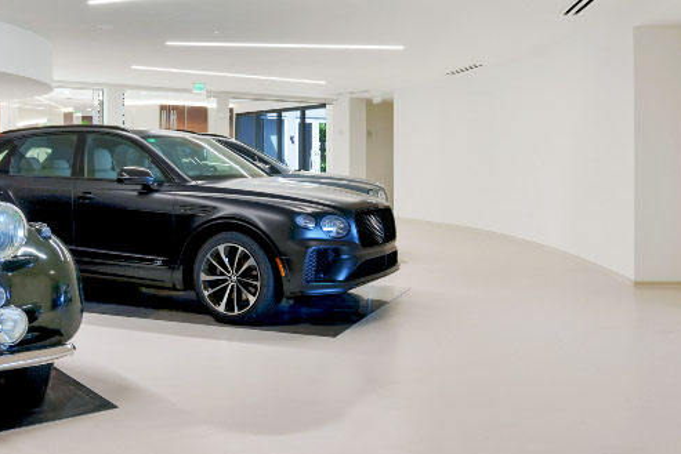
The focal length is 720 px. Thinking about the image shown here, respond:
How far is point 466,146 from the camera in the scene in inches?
513

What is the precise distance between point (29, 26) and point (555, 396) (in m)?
7.05

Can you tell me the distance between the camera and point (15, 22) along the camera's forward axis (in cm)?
770

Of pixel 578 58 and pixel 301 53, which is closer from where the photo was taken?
pixel 578 58

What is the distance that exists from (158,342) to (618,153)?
17.2 ft

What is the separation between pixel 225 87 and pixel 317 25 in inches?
276

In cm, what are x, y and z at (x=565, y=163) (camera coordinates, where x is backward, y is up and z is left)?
(-929, 85, -282)

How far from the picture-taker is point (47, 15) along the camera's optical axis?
24.0 ft

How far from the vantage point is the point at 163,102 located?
1616 cm

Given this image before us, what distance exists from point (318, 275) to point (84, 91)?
1106 centimetres

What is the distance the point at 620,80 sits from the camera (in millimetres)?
7480

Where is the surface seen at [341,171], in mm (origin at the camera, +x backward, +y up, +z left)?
(-18212, 1475, 21)

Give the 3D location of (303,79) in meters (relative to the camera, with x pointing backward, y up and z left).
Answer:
(-13.80, 2.94, 0.77)

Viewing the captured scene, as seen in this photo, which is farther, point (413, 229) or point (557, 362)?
point (413, 229)

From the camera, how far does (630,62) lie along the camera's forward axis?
7179 millimetres

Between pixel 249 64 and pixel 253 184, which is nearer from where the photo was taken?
pixel 253 184

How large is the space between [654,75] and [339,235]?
3.94 metres

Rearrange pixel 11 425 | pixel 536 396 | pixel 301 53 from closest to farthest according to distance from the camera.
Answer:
pixel 11 425 → pixel 536 396 → pixel 301 53

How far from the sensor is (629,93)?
7.26m

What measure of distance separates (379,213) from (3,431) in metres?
3.23

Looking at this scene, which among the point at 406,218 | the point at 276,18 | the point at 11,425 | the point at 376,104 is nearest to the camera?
the point at 11,425

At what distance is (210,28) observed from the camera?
26.6 feet

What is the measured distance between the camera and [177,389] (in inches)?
143
